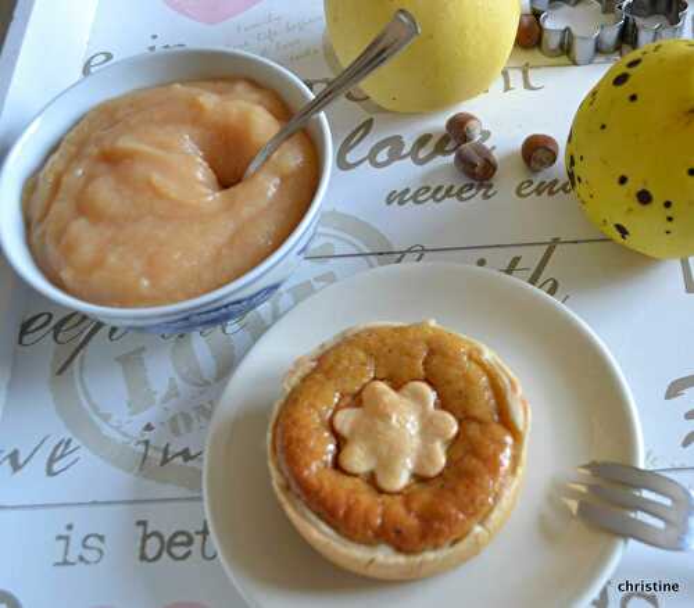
How wide does the flower-shaped pastry decoration located at (394, 435) measure (cm)? Reply in plain English.
The flower-shaped pastry decoration located at (394, 435) measures 4.0 centimetres across.
What does the hazelnut located at (476, 161) measure across (cm)? Reply in plain English.
To grasp the hazelnut located at (476, 161), the gripper must open about 1.6 centimetres.
Give me a length estimate for the fork tine located at (623, 525). In cm, please. Reply in plain English.
The estimated length of the fork tine located at (623, 525) is 3.8 centimetres.
Confirm or deny: the tartlet located at (399, 449) is wider than 20 centimetres. (Y/N)
N
How wide does the hand have to open to take the baked pastry shell located at (383, 553) (cm)? Reply in plain English.
From the image, the width of the baked pastry shell located at (383, 553) is estimated at 8.9 centimetres.
Kindly provide the distance between the flower-shaped pastry decoration located at (394, 435) and the tartlet located at (399, 449). In cm, please. Reply in plain English.
Taking depth into account, the flower-shaped pastry decoration located at (394, 435) and the tartlet located at (399, 449) are 0.5 centimetres apart.
